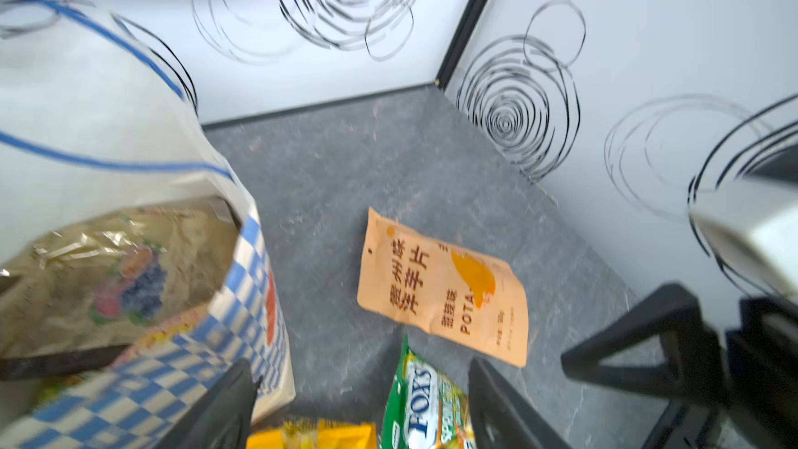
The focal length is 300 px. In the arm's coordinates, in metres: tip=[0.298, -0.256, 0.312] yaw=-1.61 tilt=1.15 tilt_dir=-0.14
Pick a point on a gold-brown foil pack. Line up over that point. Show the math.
Gold-brown foil pack: at (111, 274)
Spot straight below the gripper: (299, 431)
Error right in the image ≈ -0.206 m
Error up in the image ≈ 0.120 m
Image right, in the arm's axes = (cos(yaw), sin(yaw)) = (cos(-1.61), sin(-1.61)) = (-0.039, -0.999)
Image up, in the arm's axes = (-sin(yaw), cos(yaw)) = (0.999, -0.039)
Move = error right × image right + error up × image up = -0.206 × (-0.039, -0.999) + 0.120 × (0.999, -0.039) = (0.128, 0.201) m
Target = tip + move = (0.298, -0.256) + (0.128, 0.201) = (0.426, -0.055) m
Distance to move = √(0.128² + 0.201²) = 0.238 m
Lined up already (within 0.02 m)? 0.238 ≥ 0.02, so no
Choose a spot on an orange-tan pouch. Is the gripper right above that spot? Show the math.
Orange-tan pouch: at (443, 289)
Spot straight below the gripper: (299, 431)
Error right in the image ≈ 0.185 m
Error up in the image ≈ 0.154 m
Image right, in the arm's axes = (cos(yaw), sin(yaw)) = (cos(-1.61), sin(-1.61)) = (-0.039, -0.999)
Image up, in the arm's axes = (-sin(yaw), cos(yaw)) = (0.999, -0.039)
Move = error right × image right + error up × image up = 0.185 × (-0.039, -0.999) + 0.154 × (0.999, -0.039) = (0.147, -0.191) m
Target = tip + move = (0.298, -0.256) + (0.147, -0.191) = (0.445, -0.447) m
Distance to move = √(0.147² + (-0.191)²) = 0.241 m
Lined up (within 0.02 m)? 0.241 ≥ 0.02, so no
